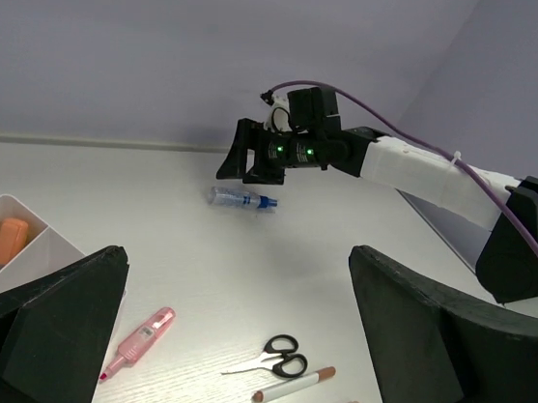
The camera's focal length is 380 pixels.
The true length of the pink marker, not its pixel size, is 0.113 m.
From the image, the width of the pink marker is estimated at 0.027 m.
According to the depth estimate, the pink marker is 0.445 m from the camera.
